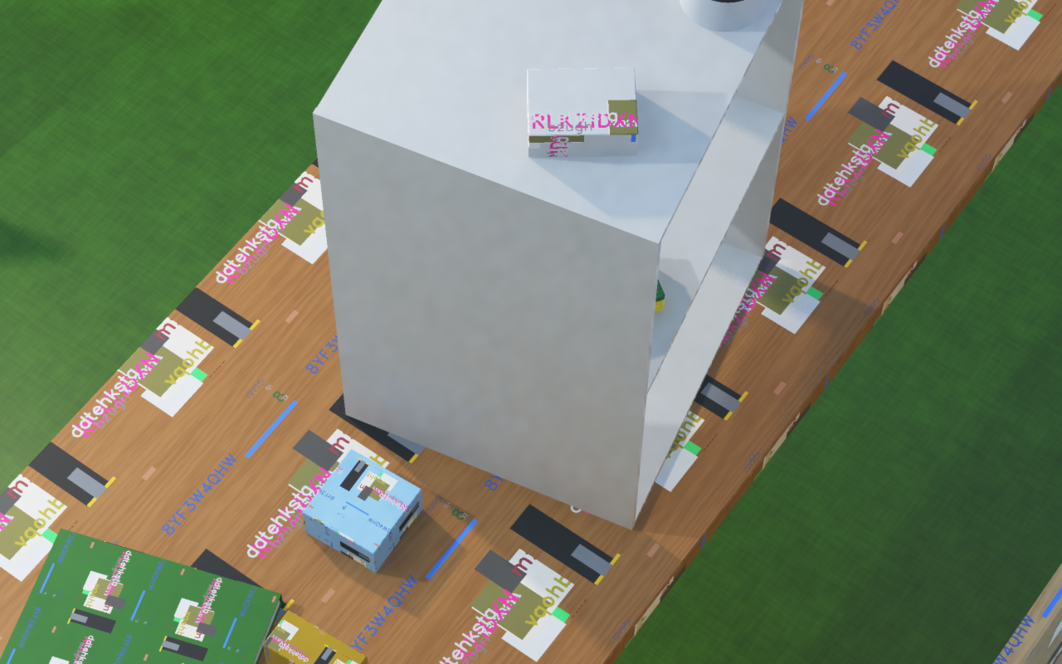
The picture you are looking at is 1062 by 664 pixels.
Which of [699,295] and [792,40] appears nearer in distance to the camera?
[792,40]

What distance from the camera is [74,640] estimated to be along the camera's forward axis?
2.463 metres

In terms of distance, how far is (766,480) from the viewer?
11.683 ft

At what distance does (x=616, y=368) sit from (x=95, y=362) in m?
1.517

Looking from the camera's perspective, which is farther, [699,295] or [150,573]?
[699,295]

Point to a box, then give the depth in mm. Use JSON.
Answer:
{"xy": [582, 112], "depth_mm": 2135}

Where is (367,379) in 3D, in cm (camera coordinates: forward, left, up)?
(253.2, 16.1, -4.7)

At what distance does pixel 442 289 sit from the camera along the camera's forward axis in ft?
7.614

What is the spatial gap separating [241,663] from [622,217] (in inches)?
24.99

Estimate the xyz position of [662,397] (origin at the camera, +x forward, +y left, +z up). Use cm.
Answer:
(262.2, -13.4, -6.6)

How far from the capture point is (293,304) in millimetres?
2684

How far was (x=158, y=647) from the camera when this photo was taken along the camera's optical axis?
2.460m

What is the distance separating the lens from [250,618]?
247.6 cm

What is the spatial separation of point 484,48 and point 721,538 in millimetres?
1439

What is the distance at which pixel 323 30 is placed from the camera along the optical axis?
3960 millimetres

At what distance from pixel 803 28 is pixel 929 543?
926mm

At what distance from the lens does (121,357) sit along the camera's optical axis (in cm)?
365.6
